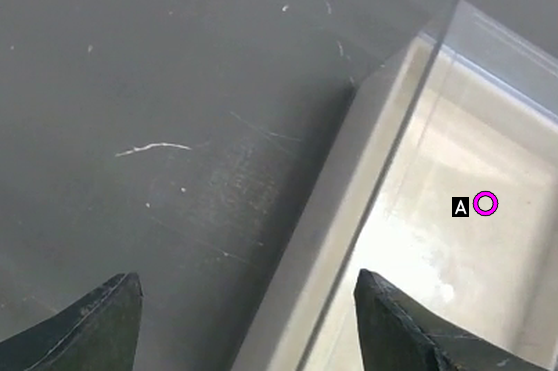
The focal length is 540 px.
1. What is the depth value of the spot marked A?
Its depth is about 28.8 centimetres.
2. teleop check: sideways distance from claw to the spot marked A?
12.8 centimetres to the right, roughly.
